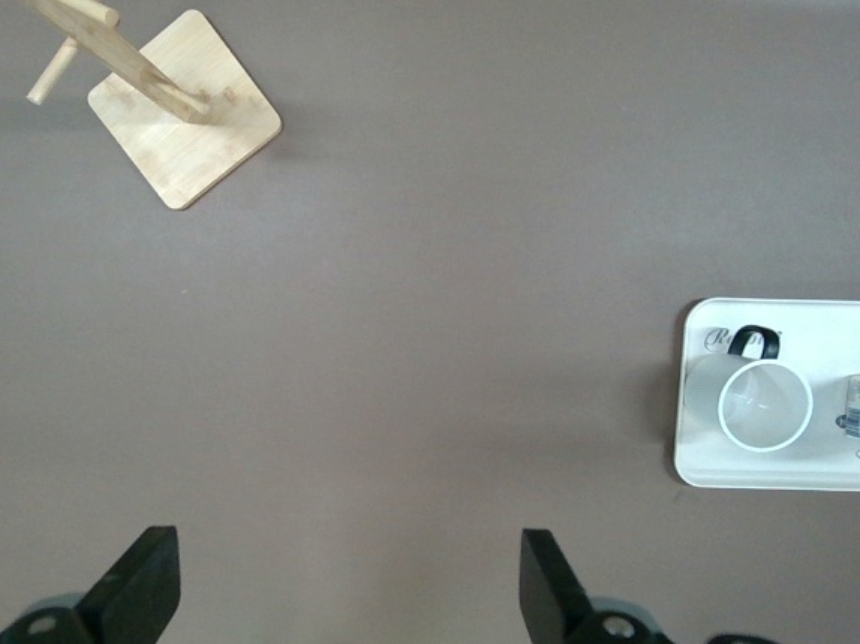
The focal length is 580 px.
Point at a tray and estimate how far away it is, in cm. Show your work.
Pixel: (818, 331)
Opposite edges: (766, 487), (771, 300)
Span in pixels = √((771 − 766)² + (487 − 300)²) = 187 px
Actual span ≈ 22.0 cm
Distance = focal length × actual span ÷ span in pixels = 580 × 22.0 ÷ 187 = 68.2 cm
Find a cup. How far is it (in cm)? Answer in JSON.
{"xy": [755, 399], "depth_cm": 66.8}
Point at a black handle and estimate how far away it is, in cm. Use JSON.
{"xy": [772, 342], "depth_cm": 65.3}
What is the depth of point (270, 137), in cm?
64.0
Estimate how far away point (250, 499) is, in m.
0.693
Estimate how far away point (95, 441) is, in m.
0.688
